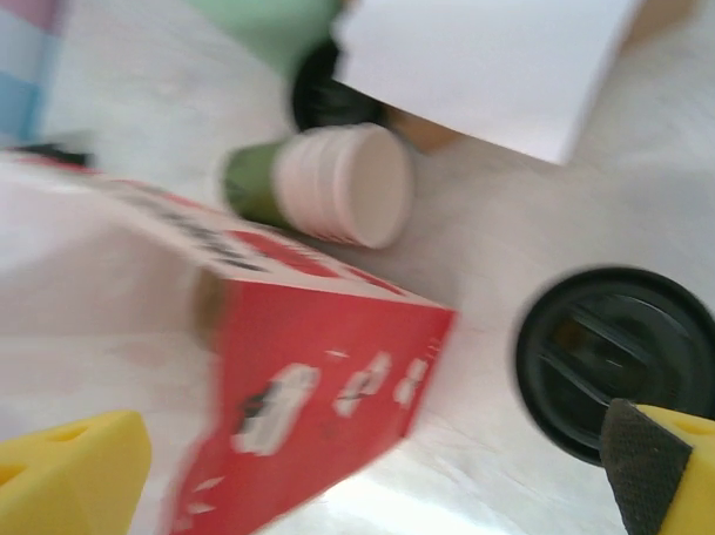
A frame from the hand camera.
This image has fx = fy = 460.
[request] Suppose the image were accidentally flipped horizontally. Would the takeout coffee seen at (616, 357) then show up to the right or left of the pale green cup seen at (264, 11)?
Options: left | right
[reply] left
[request] Suppose someone insists the pale green cup seen at (264, 11) is not farther from the camera than the takeout coffee seen at (616, 357). Are they wrong or right?
Options: wrong | right
[reply] wrong
[request] A curtain drawn sideways across the camera's view hides the takeout coffee seen at (616, 357) sooner than the pale green cup seen at (264, 11). Was it drawn from the left or right?
Options: left | right
[reply] right
[request] Tearing strips off a print of this image starting at its bottom, which of the takeout coffee seen at (616, 357) or the pale green cup seen at (264, 11) is torn away first?
Options: the pale green cup | the takeout coffee
[reply] the takeout coffee
[request] With image rows numbered from the top starting at zero, is the row number of the takeout coffee seen at (616, 357) smaller than that of the pale green cup seen at (264, 11)?
Options: yes | no
[reply] no
